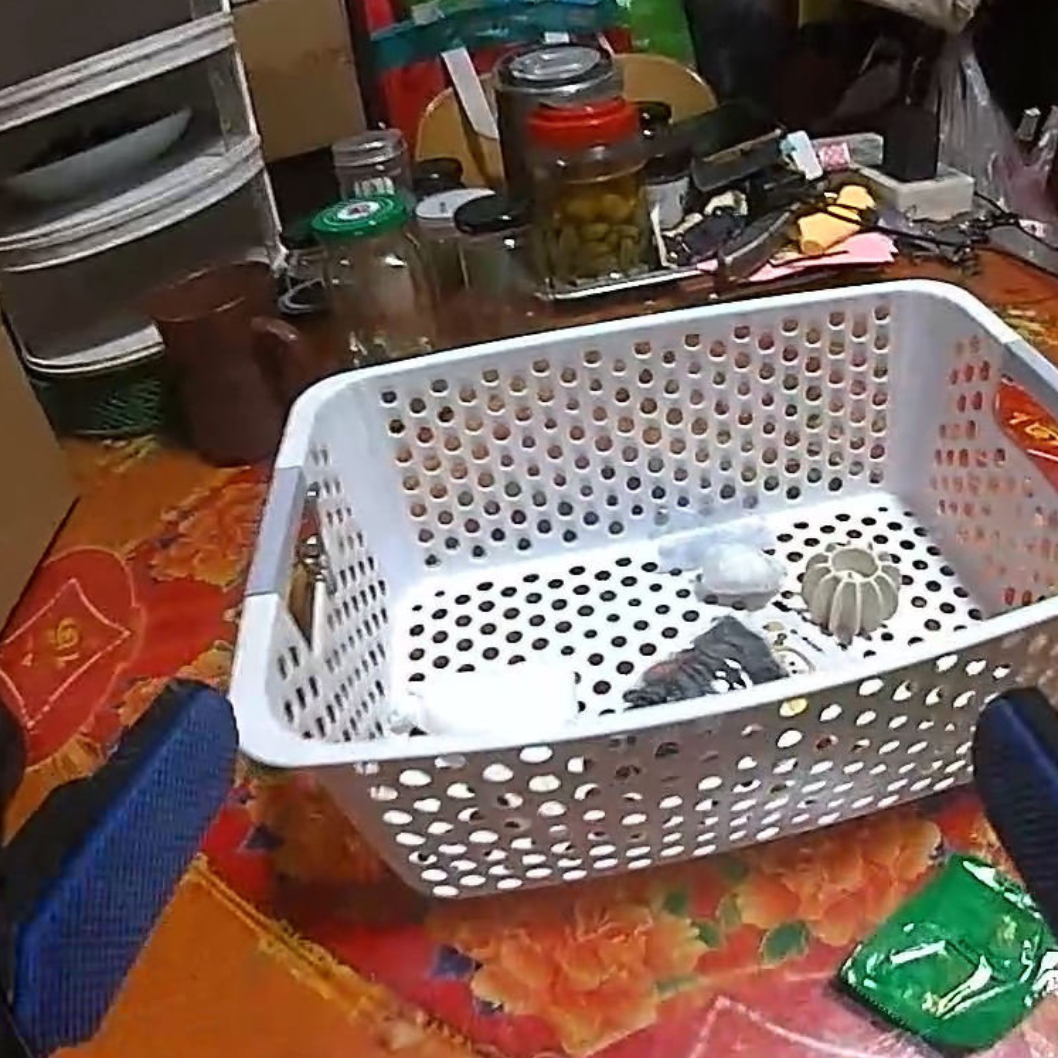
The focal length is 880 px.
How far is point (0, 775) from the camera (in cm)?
32.5
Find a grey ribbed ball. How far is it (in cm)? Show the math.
Location: (849, 591)
Edges: (809, 558), (885, 625)
Size in the image = √((885 − 809)² + (625 − 558)²) = 101 px
Actual size ≈ 4.8 cm
Distance from the camera = focal length × actual size / size in the image = 880 × 4.8 / 101 = 41.8 cm
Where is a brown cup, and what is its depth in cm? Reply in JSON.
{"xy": [232, 371], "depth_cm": 53.2}
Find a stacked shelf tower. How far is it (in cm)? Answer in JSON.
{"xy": [77, 10], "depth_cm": 44.0}
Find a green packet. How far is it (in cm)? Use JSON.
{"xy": [948, 959], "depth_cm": 24.8}
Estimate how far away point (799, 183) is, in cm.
72.1
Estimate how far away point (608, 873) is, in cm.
29.2
